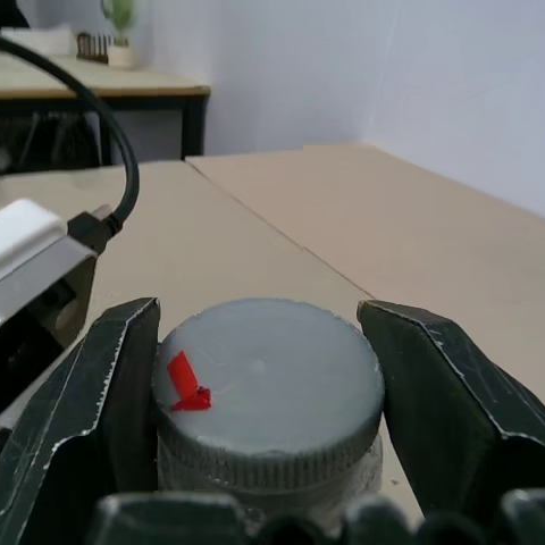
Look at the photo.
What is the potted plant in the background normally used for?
Decorating a room
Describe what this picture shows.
Two dark gripper fingers are around a container with a grey cap above a light brown tabletop, with a black cable on the left and another table with a plant in the background.
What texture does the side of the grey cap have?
It has fine vertical ridges.
Not the length, the width: how wide is the lid seen at (263, 385) (centimeters)?
About 4.1cm
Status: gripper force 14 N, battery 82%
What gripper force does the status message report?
14 N
Camera distance of the lid seen at (263, 385) (centimeters)?
About 8.1cm
